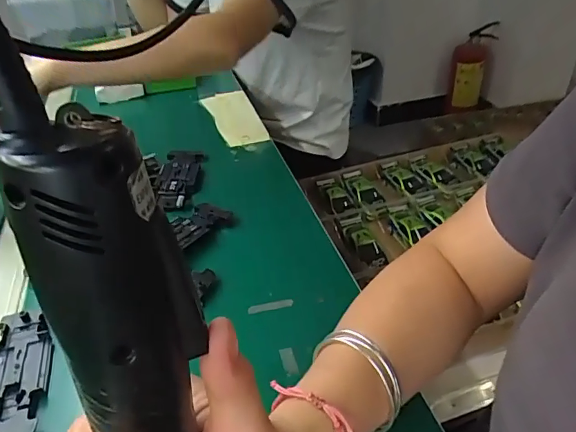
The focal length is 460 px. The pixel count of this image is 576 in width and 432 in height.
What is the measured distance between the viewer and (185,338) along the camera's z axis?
14.9 cm

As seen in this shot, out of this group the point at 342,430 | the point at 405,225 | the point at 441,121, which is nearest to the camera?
the point at 342,430

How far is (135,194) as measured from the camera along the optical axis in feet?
0.40

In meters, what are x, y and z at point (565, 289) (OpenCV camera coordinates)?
(0.140, 0.037, 0.243)

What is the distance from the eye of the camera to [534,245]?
284 mm

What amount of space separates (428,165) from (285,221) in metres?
0.55

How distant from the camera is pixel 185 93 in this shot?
78.9 cm

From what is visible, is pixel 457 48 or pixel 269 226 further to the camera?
pixel 457 48

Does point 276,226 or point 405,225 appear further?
point 405,225

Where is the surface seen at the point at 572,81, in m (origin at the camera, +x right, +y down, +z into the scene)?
(1.058, -0.504, 1.798)

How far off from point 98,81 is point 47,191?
0.44m

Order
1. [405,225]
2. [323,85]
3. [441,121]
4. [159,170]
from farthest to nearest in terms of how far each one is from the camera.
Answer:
[441,121], [323,85], [405,225], [159,170]

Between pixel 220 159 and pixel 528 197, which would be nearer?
pixel 528 197

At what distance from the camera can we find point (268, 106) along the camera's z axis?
3.004ft

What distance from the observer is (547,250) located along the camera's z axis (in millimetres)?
273

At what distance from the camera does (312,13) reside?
0.72m

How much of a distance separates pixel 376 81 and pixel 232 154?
4.566 ft

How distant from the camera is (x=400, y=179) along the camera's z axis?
92.8 centimetres

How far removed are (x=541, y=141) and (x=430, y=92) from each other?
168.0 cm

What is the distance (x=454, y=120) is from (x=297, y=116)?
0.96m

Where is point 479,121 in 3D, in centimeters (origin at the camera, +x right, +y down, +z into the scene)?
(65.6, -32.5, 163.9)

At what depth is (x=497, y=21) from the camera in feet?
5.59

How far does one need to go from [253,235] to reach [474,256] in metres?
0.22
